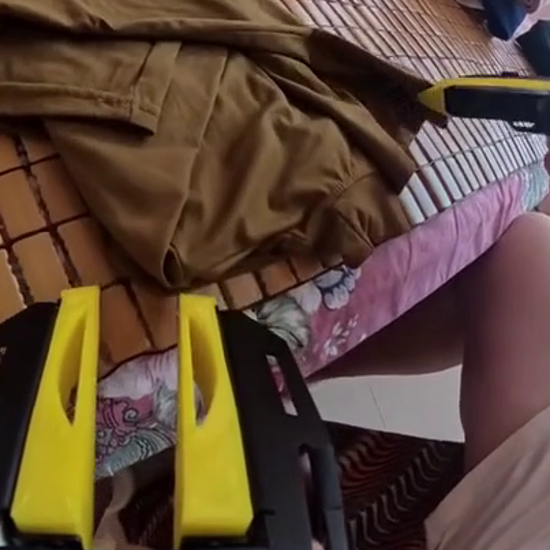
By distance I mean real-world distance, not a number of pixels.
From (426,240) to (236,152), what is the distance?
0.22 metres

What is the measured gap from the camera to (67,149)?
0.653 feet

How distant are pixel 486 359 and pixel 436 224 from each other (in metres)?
0.18

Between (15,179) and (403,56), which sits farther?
(403,56)

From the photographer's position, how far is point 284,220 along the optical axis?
0.24m

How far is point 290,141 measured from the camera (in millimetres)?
250

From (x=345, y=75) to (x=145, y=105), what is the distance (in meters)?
0.18

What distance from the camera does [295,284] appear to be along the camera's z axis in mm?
271

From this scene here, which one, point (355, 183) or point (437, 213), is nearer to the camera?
point (355, 183)

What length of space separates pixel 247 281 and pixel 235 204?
0.173 ft

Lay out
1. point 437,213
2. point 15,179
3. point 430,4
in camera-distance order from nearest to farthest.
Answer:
point 15,179
point 437,213
point 430,4

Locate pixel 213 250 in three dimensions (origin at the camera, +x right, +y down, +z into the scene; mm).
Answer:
(-35, -14, 222)

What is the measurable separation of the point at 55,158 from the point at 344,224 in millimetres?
192

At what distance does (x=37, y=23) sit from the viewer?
191 mm

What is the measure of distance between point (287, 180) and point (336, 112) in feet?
0.25

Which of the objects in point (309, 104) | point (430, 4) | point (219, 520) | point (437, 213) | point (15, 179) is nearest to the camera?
point (219, 520)

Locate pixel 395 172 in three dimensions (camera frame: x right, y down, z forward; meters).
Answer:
(0.094, -0.076, 0.291)

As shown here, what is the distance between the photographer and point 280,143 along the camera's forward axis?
0.25 metres

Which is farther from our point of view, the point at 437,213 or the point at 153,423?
the point at 437,213

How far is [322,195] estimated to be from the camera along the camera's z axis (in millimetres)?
252

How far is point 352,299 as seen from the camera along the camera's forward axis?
0.32 m

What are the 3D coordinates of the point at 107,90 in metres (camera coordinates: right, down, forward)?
(-0.096, -0.116, 0.205)

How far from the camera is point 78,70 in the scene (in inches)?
7.98
